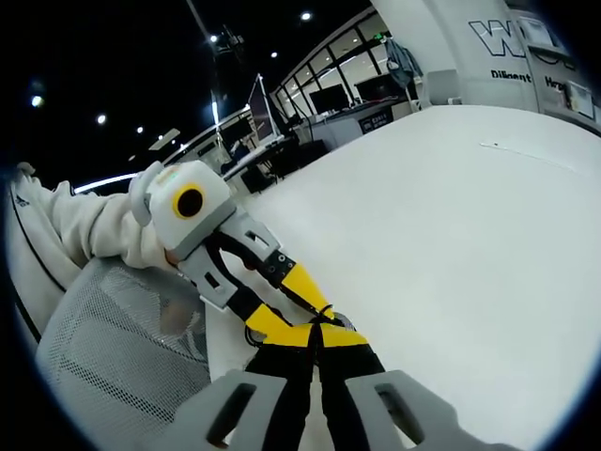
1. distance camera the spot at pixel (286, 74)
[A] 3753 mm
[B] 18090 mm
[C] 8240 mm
A
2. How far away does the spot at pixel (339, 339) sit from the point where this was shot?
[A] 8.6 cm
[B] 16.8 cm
A
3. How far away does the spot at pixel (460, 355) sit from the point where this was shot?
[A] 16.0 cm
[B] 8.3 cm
B
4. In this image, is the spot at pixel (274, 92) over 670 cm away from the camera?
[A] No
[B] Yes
A
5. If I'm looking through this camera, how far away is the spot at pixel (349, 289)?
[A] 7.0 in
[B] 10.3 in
A
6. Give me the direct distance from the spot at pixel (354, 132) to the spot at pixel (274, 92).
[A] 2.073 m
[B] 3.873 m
B
